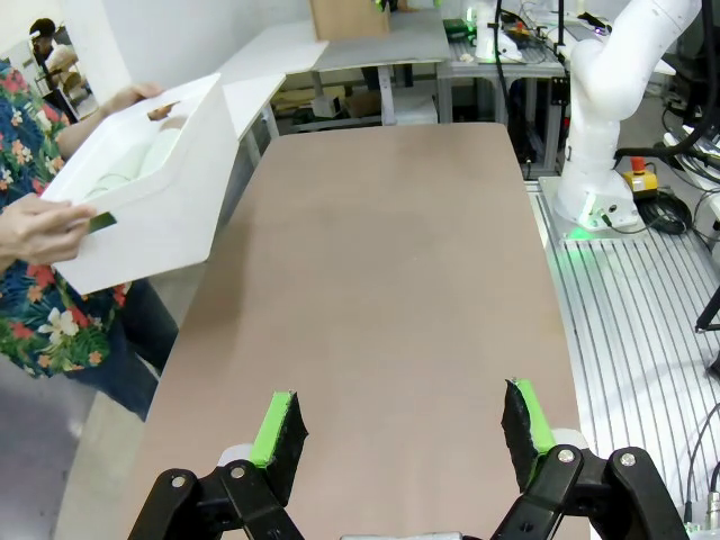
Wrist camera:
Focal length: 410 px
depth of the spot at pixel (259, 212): 820 mm
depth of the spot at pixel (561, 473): 82 mm
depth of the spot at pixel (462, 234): 688 mm
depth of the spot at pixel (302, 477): 451 mm
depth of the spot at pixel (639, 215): 833 mm
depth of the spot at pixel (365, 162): 888 mm
